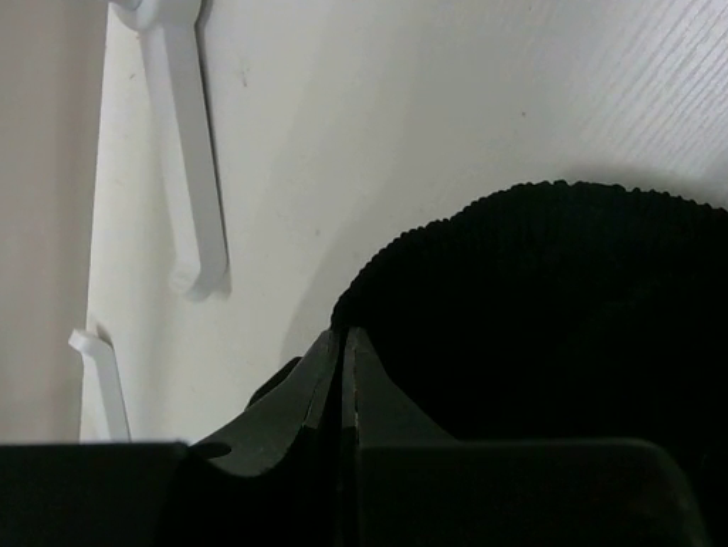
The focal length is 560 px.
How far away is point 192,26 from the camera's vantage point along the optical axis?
0.295 meters

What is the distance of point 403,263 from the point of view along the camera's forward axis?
0.187 meters

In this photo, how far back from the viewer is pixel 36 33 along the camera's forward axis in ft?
1.206

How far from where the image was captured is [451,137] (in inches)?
8.76

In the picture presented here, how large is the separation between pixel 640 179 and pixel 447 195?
0.246 feet

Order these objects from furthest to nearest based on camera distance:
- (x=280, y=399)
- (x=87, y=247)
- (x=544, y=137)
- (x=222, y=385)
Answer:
(x=87, y=247)
(x=222, y=385)
(x=544, y=137)
(x=280, y=399)

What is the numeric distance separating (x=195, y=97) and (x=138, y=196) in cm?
12.7

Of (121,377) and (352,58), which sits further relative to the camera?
(121,377)

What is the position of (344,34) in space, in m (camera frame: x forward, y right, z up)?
(0.243, -0.009, 0.104)

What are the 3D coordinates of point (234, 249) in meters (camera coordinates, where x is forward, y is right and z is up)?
(0.344, -0.079, 0.015)

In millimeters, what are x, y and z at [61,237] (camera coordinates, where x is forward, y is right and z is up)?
(504, -274, 32)

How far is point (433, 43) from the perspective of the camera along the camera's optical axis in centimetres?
21.6

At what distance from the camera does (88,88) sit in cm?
41.1

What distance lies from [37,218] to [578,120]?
0.449m

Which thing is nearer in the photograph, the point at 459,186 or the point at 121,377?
the point at 459,186

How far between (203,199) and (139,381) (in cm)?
25.0

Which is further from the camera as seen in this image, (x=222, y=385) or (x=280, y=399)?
(x=222, y=385)

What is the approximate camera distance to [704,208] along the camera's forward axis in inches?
6.59

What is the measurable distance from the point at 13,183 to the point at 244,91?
9.96 inches

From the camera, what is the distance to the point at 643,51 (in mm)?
171

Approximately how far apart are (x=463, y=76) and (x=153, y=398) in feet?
1.339

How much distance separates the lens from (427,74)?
22.2 centimetres

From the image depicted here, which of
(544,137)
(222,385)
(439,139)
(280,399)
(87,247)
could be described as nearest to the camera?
(280,399)
